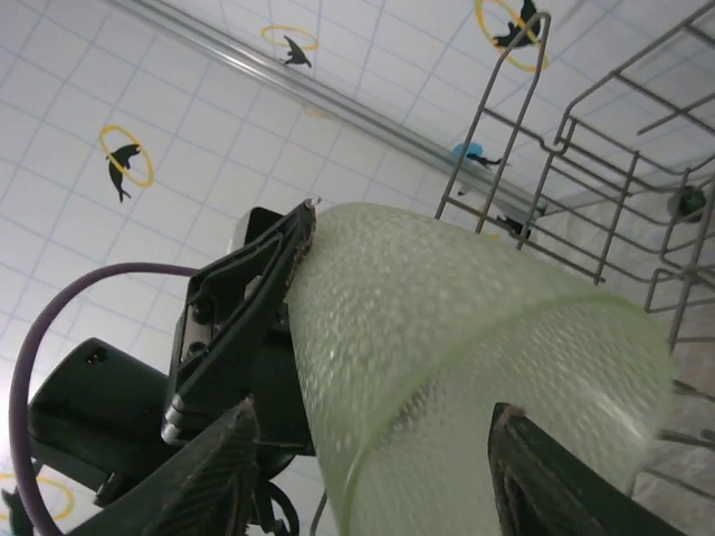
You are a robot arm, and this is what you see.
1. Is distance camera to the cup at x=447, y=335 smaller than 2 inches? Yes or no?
no
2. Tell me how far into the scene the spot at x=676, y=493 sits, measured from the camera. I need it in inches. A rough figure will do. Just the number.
13
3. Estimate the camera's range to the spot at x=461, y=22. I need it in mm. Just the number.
452
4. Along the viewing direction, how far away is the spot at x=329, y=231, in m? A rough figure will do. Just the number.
0.14
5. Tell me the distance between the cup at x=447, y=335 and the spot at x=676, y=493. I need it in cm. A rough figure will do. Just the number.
37
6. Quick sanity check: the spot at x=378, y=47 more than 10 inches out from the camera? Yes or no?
yes
